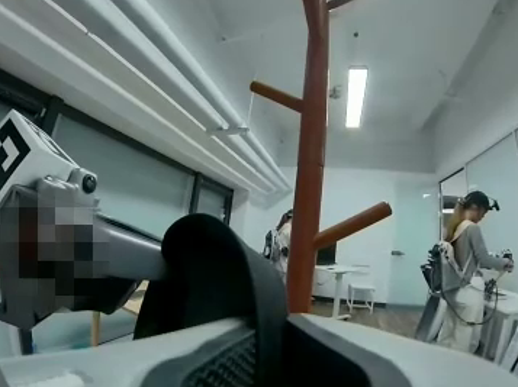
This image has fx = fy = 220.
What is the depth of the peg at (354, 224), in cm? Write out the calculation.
Actual size ≈ 9.1 cm
Opposite edges: (314, 244), (389, 207)
Size in the image = √((389 − 314)² + (244 − 207)²) = 84 px
Distance = focal length × actual size ÷ size in the image = 220 × 9.1 ÷ 84 = 23.8 cm
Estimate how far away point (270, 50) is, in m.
2.394
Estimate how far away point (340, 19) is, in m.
1.909
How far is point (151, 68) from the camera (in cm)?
109.9
